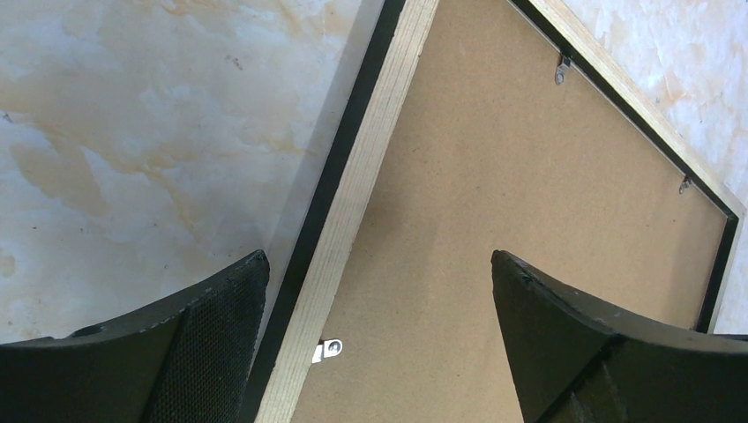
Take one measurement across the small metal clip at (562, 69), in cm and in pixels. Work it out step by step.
Physical span ≈ 1.6 cm
Edge pixels: (557, 84), (567, 57)
Span in pixels = sqrt((567 - 557)^2 + (84 - 57)^2) = 29 px
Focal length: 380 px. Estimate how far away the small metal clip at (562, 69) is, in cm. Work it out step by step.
Depth = focal length * physical span / span in pixels = 380 * 1.6 / 29 = 21.0 cm
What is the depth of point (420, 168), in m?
0.19
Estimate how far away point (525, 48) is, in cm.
21.2
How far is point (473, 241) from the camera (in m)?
0.21
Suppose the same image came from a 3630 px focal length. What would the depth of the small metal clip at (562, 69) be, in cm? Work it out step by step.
Depth = focal length * physical span / span in pixels = 3630 * 1.6 / 29 = 200.3 cm
